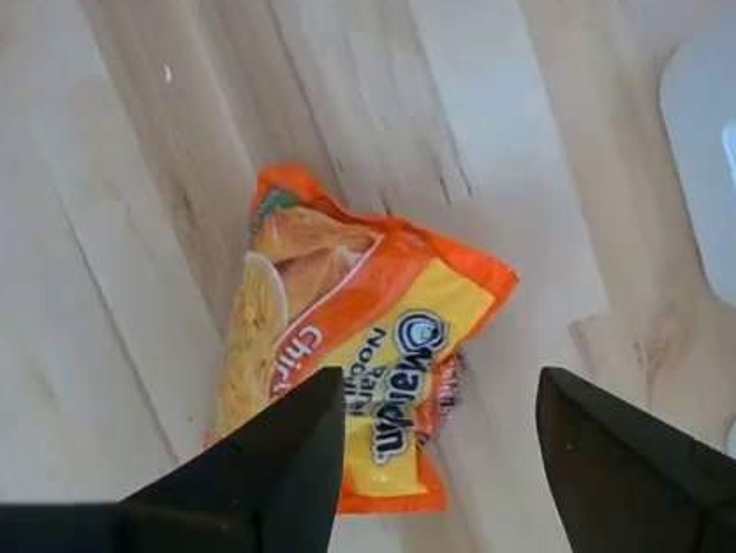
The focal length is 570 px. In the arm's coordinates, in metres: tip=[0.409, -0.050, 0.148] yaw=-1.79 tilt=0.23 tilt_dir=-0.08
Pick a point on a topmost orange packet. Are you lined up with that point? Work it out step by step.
Topmost orange packet: at (367, 294)
Spot straight below the gripper: (427, 307)
Offset right in the image ≈ -0.023 m
Offset up in the image ≈ 0.005 m
Image right, in the arm's axes = (cos(yaw), sin(yaw)) = (cos(-1.79), sin(-1.79)) = (-0.217, -0.976)
Image up, in the arm's axes = (-sin(yaw), cos(yaw)) = (0.976, -0.217)
Move = offset right · image right + offset up · image up = -0.023 · (-0.217, -0.976) + 0.005 · (0.976, -0.217) = (0.010, 0.021) m
New position = tip + move = (0.409, -0.050) + (0.010, 0.021) = (0.419, -0.029) m
Length of the move = √(0.010² + 0.021²) = 0.023 m
Lined up (within 0.02 m)? 0.023 ≥ 0.02, so no
